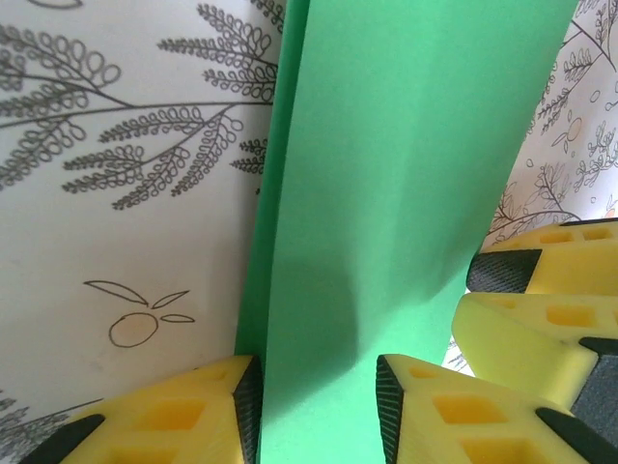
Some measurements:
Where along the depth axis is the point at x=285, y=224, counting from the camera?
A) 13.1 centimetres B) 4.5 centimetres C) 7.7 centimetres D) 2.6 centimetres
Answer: C
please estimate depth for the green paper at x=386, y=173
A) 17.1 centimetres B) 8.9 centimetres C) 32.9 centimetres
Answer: B
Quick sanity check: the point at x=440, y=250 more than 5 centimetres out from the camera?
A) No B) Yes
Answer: B
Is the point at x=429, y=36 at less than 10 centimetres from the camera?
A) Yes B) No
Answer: A
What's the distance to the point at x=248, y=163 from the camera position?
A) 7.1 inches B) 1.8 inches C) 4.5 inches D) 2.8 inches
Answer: D
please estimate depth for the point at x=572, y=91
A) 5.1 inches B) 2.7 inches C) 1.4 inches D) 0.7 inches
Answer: A
